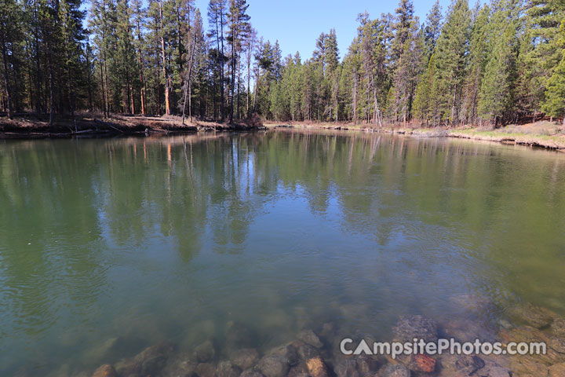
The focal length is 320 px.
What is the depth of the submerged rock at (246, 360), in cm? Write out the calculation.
Edges: (230, 359), (259, 359)
Actual size ≈ 37.0 cm
Size in the image = 259 - 230 = 29 px
Distance = focal length * actual size / size in the image = 320 * 37.0 / 29 = 408.3 cm
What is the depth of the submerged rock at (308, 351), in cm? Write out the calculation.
Edges: (292, 342), (320, 355)
Actual size ≈ 40.8 cm
Size in the image = sqrt((320 - 292)^2 + (355 - 342)^2) = 31 px
Distance = focal length * actual size / size in the image = 320 * 40.8 / 31 = 421.2 cm
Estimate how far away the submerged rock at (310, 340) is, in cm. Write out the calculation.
Edges: (300, 332), (323, 346)
Actual size ≈ 37.0 cm
Size in the image = sqrt((323 - 300)^2 + (346 - 332)^2) = 27 px
Distance = focal length * actual size / size in the image = 320 * 37.0 / 27 = 438.5 cm
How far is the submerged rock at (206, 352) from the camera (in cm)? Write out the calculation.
Edges: (205, 340), (205, 362)
Actual size ≈ 28.6 cm
Size in the image = 362 - 340 = 22 px
Distance = focal length * actual size / size in the image = 320 * 28.6 / 22 = 416.0 cm
